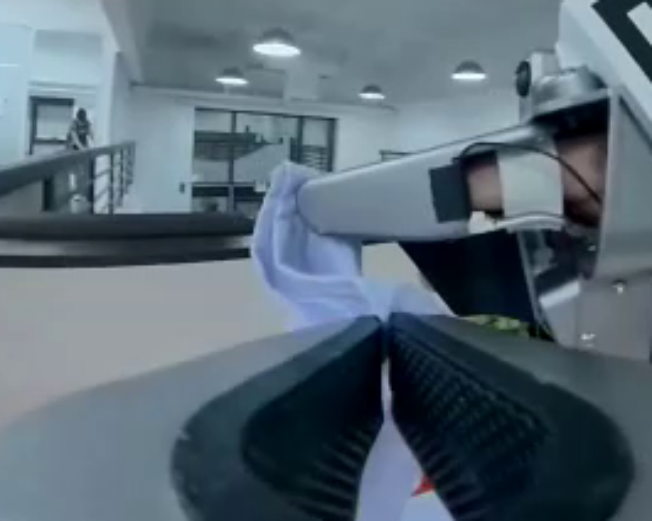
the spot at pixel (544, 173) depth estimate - 10.1 cm
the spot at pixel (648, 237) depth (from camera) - 9.6 cm
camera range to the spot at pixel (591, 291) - 11.6 cm
